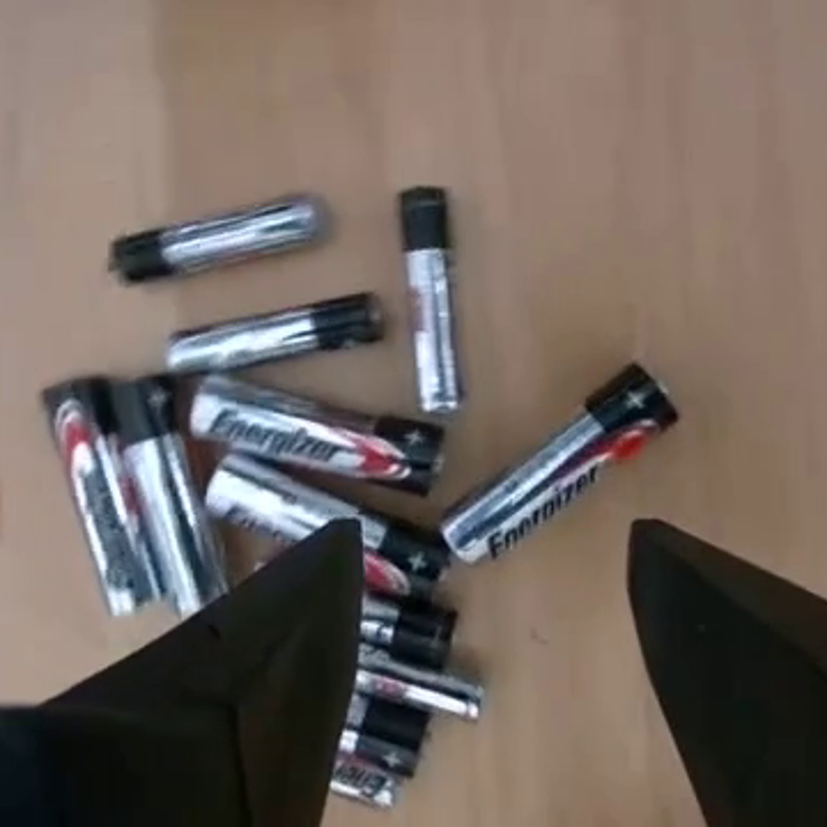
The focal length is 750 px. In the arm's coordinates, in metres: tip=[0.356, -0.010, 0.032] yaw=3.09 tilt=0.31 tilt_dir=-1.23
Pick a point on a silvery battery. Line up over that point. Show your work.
Silvery battery: pixel (630, 414)
Where the gripper would land: (519, 513)
Gap right in the image: about 0.020 m
Gap up in the image: about 0.019 m
Image right, in the arm's axes = (cos(yaw), sin(yaw)) = (cos(3.09), sin(3.09)) = (-0.999, 0.052)
Image up, in the arm's axes = (-sin(yaw), cos(yaw)) = (-0.052, -0.999)
Move = gap right * image right + gap up * image up = 0.020 * (-0.999, 0.052) + 0.019 * (-0.052, -0.999) = (-0.021, -0.018) m
Target = tip + move = (0.356, -0.010) + (-0.021, -0.018) = (0.335, -0.028) m
Length of the move = sqrt((-0.021)^2 + (-0.018)^2) = 0.028 m
Lined up before the move (within 0.02 m)? 0.028 >= 0.02, so no
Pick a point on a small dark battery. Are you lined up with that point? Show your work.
Small dark battery: pixel (279, 226)
Where the gripper would land: (519, 513)
Gap right in the image: about -0.046 m
Gap up in the image: about 0.055 m
Image right, in the arm's axes = (cos(yaw), sin(yaw)) = (cos(3.09), sin(3.09)) = (-0.999, 0.052)
Image up, in the arm's axes = (-sin(yaw), cos(yaw)) = (-0.052, -0.999)
Move = gap right * image right + gap up * image up = -0.046 * (-0.999, 0.052) + 0.055 * (-0.052, -0.999) = (0.043, -0.057) m
Target = tip + move = (0.356, -0.010) + (0.043, -0.057) = (0.399, -0.067) m
Length of the move = sqrt(0.043^2 + (-0.057)^2) = 0.071 m
Lined up (within 0.02 m)? 0.071 >= 0.02, so no
